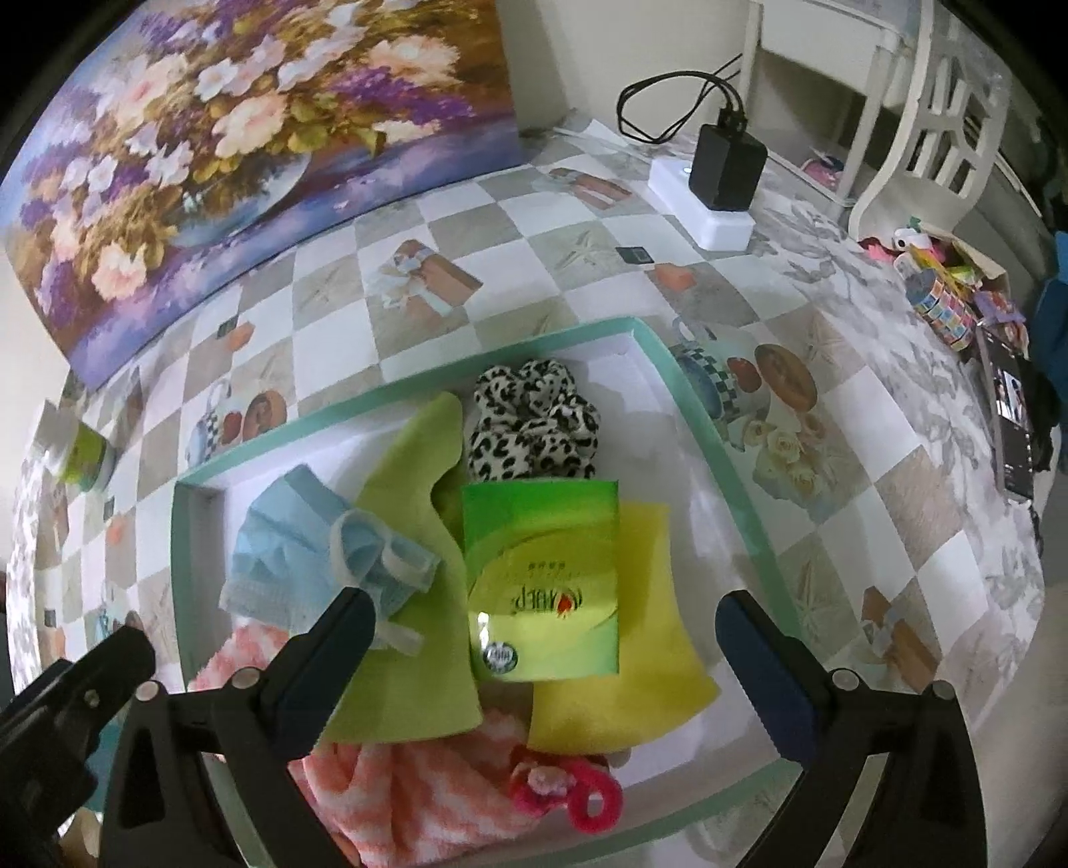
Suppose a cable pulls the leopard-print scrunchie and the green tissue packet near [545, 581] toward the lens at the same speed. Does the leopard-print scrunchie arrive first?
No.
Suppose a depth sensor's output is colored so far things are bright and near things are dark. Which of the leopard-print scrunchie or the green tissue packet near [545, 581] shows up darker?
The green tissue packet.
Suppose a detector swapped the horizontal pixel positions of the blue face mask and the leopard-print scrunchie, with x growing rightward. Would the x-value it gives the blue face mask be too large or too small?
Too large.
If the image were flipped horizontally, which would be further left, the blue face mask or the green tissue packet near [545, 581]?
The green tissue packet.
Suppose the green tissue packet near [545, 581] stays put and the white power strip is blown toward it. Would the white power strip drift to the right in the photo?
No.
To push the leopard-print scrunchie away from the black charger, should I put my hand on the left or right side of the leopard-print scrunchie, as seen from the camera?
Right.
